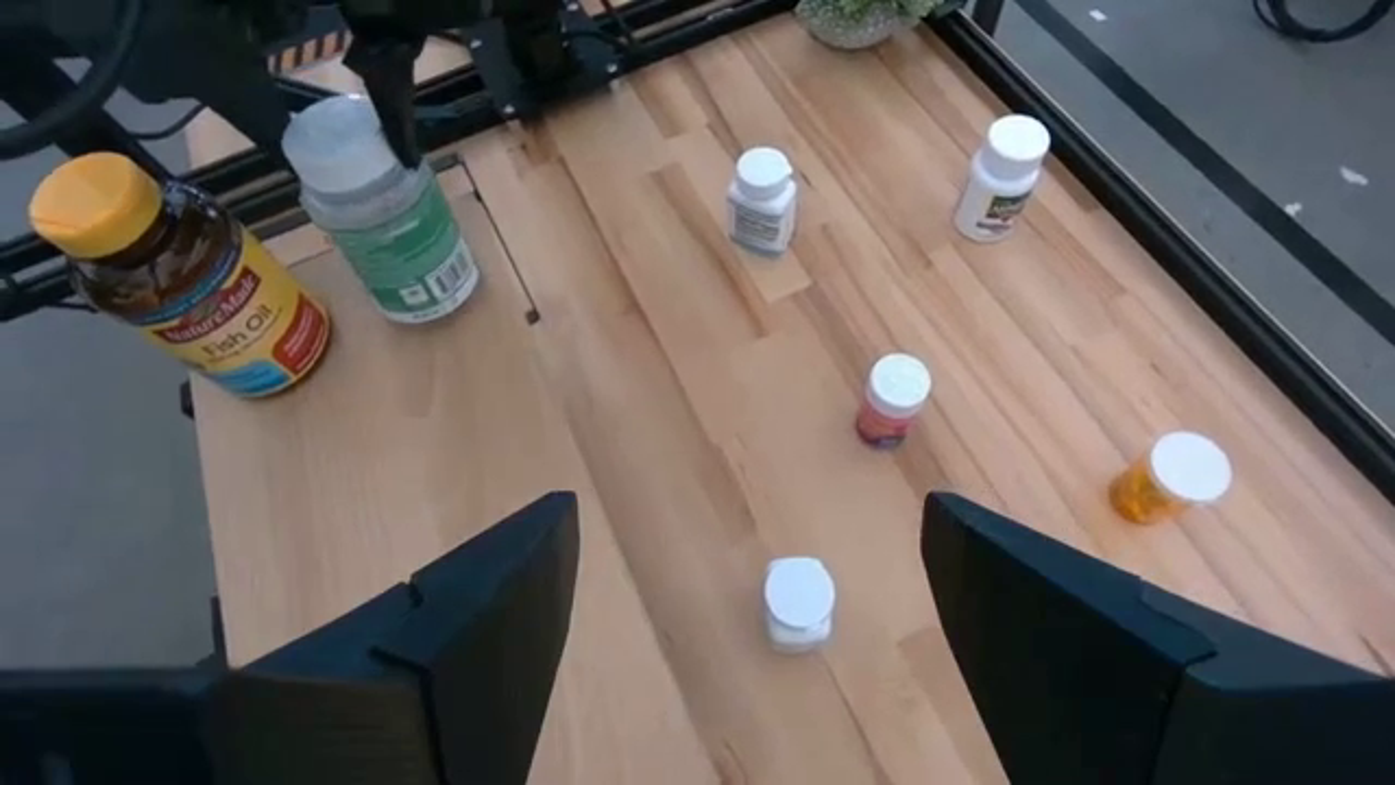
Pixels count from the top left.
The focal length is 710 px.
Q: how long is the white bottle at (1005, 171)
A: 10.0 cm
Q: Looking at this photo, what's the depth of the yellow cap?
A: 29.3 cm
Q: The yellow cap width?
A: 4.5 cm
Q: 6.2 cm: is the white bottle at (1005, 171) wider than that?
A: no
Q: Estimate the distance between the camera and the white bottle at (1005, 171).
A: 51.8 cm
